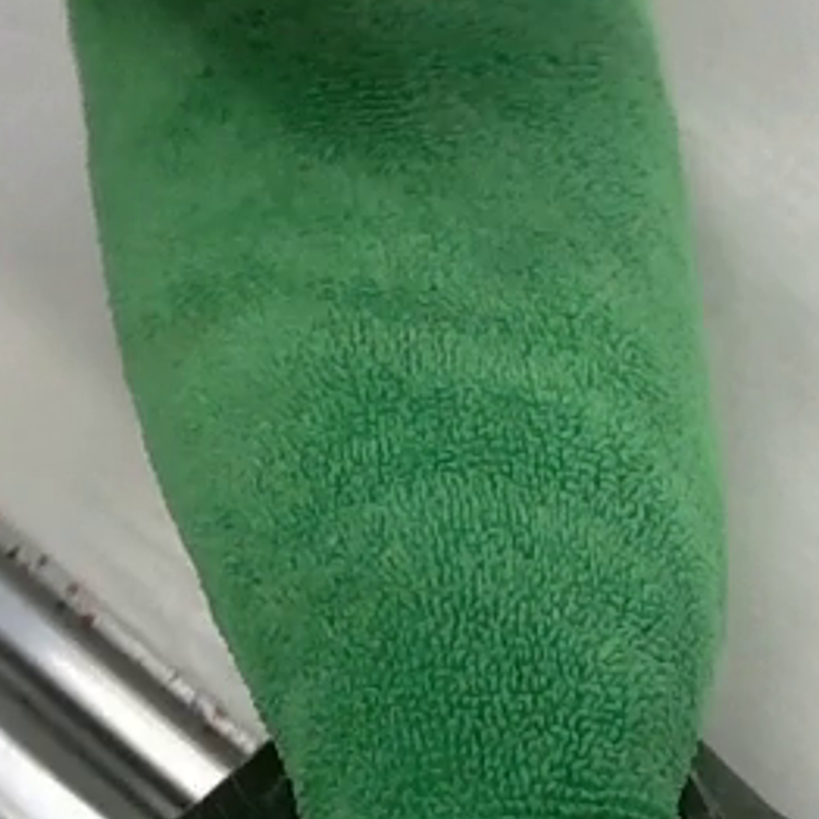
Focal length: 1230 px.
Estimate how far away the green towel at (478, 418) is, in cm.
13.3
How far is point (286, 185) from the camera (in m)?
0.12
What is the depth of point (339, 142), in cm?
12.6
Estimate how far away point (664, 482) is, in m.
0.13
